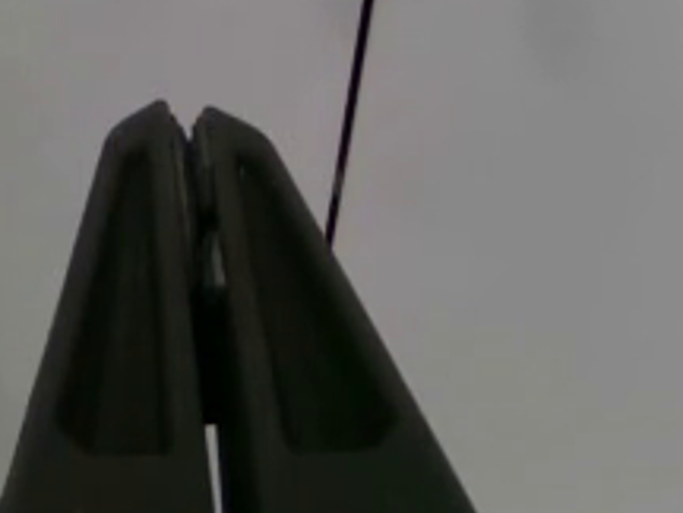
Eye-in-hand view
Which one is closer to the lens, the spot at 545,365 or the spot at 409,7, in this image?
spot at 409,7
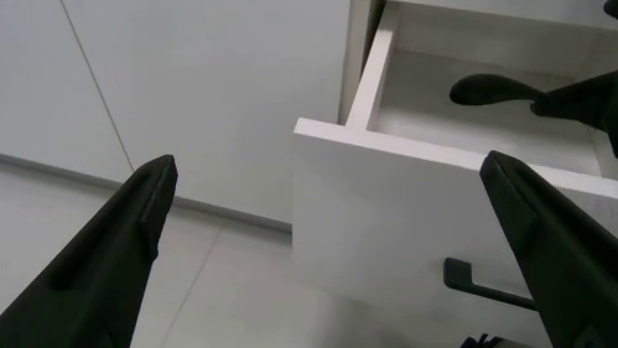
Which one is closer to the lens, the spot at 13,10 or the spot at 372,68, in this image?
spot at 372,68
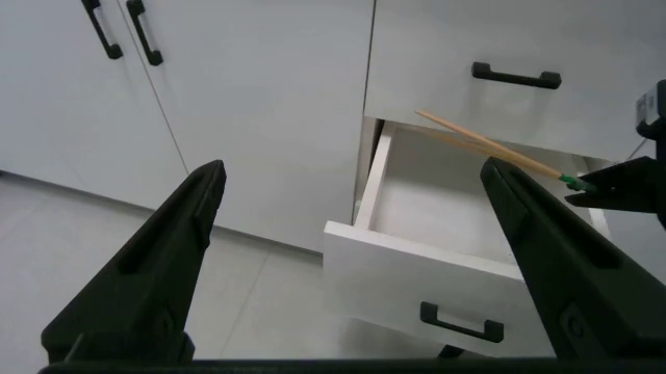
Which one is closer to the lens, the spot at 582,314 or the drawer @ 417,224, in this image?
spot at 582,314
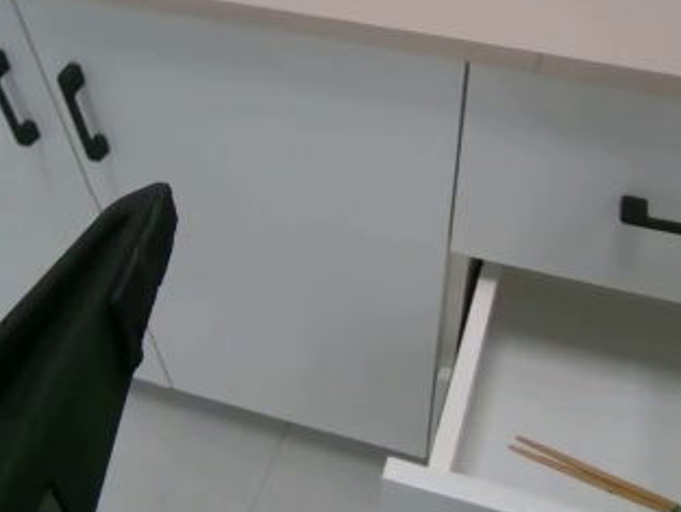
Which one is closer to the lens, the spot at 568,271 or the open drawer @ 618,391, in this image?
spot at 568,271
